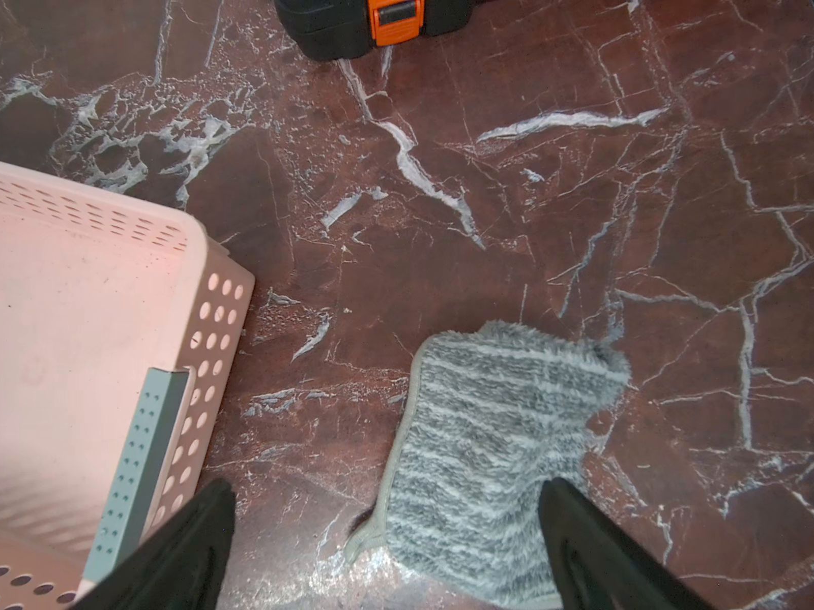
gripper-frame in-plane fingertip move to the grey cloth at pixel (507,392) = Right 0.058 meters; down 0.025 meters
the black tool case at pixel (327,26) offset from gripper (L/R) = Left 0.039 meters
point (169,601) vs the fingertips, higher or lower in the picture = Lower
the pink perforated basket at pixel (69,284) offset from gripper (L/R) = Left 0.225 meters
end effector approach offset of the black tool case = 0.208 meters
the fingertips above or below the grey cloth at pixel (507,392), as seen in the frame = Below
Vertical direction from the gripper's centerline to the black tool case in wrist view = Up
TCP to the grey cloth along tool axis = 0.069 meters
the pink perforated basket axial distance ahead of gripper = 0.157 meters
